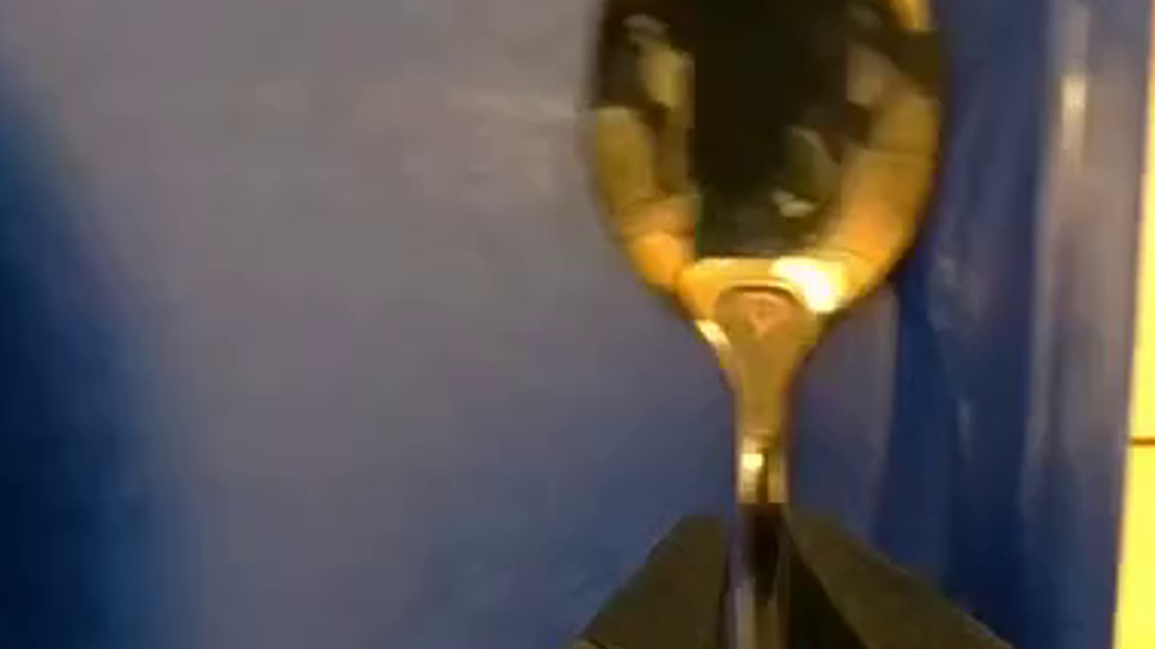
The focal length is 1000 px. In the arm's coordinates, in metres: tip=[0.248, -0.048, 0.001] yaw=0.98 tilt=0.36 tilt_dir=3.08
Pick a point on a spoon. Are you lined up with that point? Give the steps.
Spoon: at (760, 92)
Where the gripper would land: (759, 537)
Offset right in the image: about 0.001 m
Offset up in the image: about 0.051 m
Image right, in the arm's axes = (cos(yaw), sin(yaw)) = (cos(0.98), sin(0.98)) = (0.557, 0.830)
Image up, in the arm's axes = (-sin(yaw), cos(yaw)) = (-0.830, 0.557)
Move = offset right * image right + offset up * image up = 0.001 * (0.557, 0.830) + 0.051 * (-0.830, 0.557) = (-0.042, 0.029) m
New position = tip + move = (0.248, -0.048) + (-0.042, 0.029) = (0.206, -0.019) m
Distance to move = sqrt((-0.042)^2 + 0.029^2) = 0.051 m
Lined up (within 0.02 m)? 0.051 >= 0.02, so no
